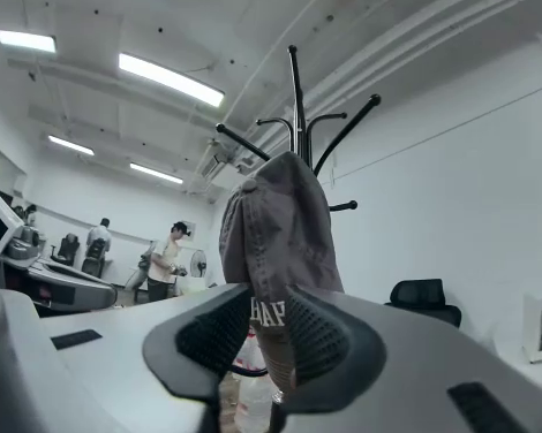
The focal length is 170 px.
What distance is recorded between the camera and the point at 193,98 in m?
2.567

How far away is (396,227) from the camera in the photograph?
4.437 feet

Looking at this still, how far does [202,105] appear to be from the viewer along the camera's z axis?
2.834m

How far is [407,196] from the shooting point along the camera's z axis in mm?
1310

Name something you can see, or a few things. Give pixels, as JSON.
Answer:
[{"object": "cap", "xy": [277, 229]}]

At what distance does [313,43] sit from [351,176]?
2.074 metres

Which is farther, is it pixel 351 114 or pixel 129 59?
pixel 351 114

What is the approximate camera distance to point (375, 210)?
1542mm

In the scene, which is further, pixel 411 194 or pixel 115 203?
pixel 115 203

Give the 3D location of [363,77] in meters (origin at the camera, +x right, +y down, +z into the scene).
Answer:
(0.956, -1.354, 1.311)

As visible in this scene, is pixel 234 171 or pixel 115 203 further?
pixel 115 203

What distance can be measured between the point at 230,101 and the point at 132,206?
4.287 meters

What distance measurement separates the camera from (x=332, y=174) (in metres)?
2.062

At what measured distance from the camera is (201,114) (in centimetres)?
288.4

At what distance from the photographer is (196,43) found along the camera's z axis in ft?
5.650

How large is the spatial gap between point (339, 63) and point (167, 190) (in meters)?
5.715

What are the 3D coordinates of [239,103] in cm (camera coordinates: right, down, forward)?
(-58.6, -212.6, 282.7)

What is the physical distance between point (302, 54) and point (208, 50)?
1.463 meters
